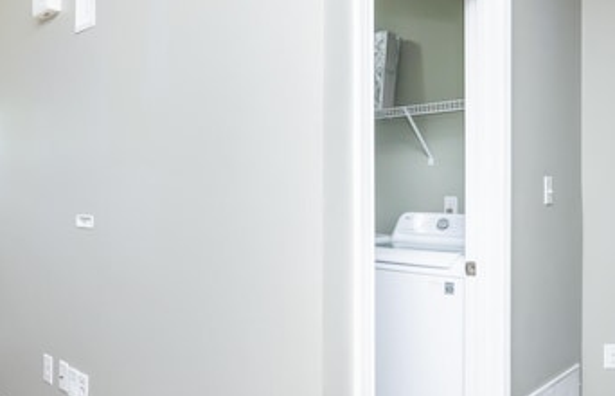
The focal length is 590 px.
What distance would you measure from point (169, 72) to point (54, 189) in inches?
36.7

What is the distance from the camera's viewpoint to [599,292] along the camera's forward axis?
9.61 ft

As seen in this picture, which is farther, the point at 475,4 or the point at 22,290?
the point at 22,290

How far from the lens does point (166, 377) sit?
1889 mm

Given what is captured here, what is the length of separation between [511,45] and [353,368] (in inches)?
54.6

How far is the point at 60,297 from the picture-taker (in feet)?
7.87

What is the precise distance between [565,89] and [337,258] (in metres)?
1.78

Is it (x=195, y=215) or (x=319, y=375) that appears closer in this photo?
(x=319, y=375)

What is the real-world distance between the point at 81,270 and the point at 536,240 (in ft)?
6.04

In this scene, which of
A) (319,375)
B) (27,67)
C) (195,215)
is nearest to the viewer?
(319,375)

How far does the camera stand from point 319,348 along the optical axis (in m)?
1.47

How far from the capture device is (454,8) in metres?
3.09

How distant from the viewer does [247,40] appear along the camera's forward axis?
1627 millimetres

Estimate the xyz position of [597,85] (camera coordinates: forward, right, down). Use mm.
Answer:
(2937, 1373, -537)

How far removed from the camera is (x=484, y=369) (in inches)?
86.4

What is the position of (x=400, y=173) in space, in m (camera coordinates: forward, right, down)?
(3.28, 0.50, -0.13)

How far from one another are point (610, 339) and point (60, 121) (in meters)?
2.71

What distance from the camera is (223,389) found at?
170 cm

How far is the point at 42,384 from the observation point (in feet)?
8.27

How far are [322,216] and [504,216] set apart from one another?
3.27 feet

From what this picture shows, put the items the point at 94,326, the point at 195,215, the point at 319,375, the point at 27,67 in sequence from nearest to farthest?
the point at 319,375 → the point at 195,215 → the point at 94,326 → the point at 27,67

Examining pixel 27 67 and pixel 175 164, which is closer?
pixel 175 164

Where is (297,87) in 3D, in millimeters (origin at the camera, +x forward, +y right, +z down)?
(1504, -29, -283)
